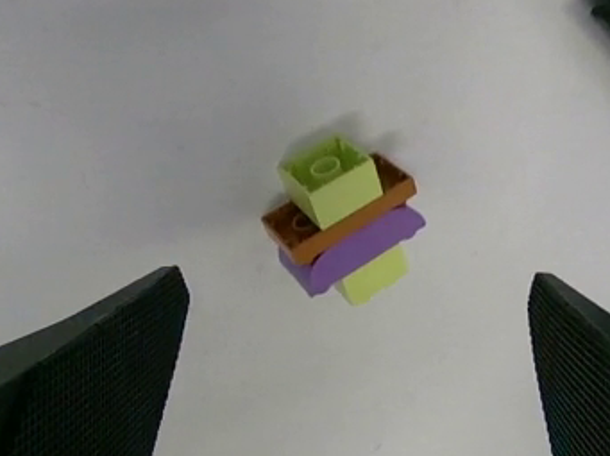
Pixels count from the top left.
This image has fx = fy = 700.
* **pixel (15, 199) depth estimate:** 266 mm
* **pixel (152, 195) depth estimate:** 290 mm
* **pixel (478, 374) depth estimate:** 448 mm
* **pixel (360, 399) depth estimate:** 405 mm
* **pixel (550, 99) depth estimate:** 367 mm
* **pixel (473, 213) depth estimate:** 379 mm
